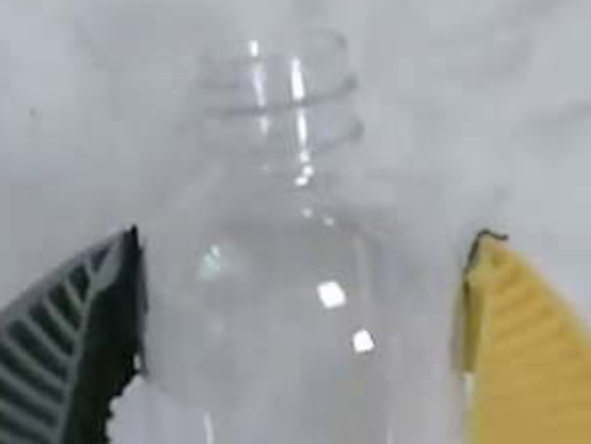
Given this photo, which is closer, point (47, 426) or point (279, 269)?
point (47, 426)

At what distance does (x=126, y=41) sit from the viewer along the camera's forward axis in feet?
0.43

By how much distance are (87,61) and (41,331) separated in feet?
0.14

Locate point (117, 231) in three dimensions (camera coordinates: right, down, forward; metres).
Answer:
(-0.027, 0.001, 0.139)

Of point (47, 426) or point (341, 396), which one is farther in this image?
point (341, 396)

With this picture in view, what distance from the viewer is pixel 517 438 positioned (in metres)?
0.10

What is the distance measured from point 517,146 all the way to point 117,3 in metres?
0.06

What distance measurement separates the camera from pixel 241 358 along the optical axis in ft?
0.45

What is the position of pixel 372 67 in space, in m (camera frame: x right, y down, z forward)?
(0.011, -0.022, 0.131)

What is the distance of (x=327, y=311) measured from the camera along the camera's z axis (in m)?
0.14

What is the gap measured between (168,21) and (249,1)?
0.48 inches

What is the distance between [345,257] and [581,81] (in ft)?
0.14

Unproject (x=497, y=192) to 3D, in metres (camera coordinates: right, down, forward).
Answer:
(0.029, -0.004, 0.136)

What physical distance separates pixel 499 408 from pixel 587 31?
0.190 ft

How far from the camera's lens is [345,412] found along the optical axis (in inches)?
5.52

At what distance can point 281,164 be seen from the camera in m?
0.14

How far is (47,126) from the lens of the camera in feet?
0.44

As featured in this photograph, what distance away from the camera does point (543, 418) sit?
97mm

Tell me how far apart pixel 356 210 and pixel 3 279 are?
56 mm

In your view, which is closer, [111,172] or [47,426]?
[47,426]

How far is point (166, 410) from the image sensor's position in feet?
0.47
